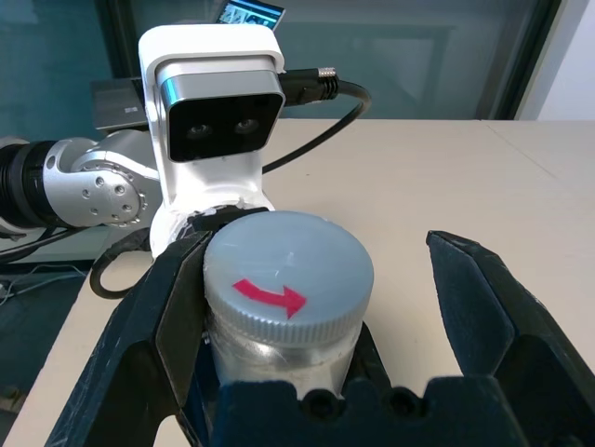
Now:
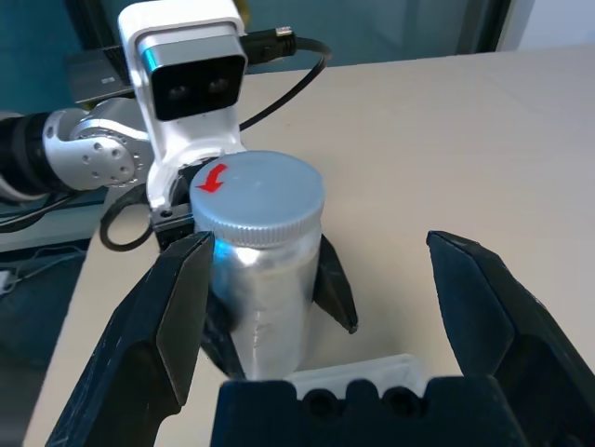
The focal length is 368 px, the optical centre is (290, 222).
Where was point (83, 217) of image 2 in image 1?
[86, 239]
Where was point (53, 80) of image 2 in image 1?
[79, 102]
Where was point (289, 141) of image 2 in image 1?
[308, 190]
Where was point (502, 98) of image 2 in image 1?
[530, 167]
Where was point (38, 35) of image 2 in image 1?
[72, 59]
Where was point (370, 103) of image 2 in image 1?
[393, 159]
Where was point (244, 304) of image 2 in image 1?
hidden
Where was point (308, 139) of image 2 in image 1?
[327, 190]
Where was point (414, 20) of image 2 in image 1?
[437, 80]
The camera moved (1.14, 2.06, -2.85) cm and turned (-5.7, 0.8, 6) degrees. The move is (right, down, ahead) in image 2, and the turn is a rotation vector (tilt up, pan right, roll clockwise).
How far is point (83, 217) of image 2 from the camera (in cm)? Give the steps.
Same point in image 1: (86, 239)
Lens distortion: small
Without the rotation = (86, 239) rotated by (5.7, -0.8, -6) degrees = (81, 224)
Parallax in y = 224 − 217 = 7 px, too small to triangulate
Depth by eye ≈ 143.3 cm
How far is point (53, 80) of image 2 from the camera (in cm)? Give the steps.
Same point in image 1: (79, 102)
Lens distortion: small
Without the rotation = (79, 102) rotated by (5.7, -0.8, -6) degrees = (51, 83)
Parallax in y = 83 − 80 = 3 px, too small to triangulate
Depth by eye ≈ 119.4 cm
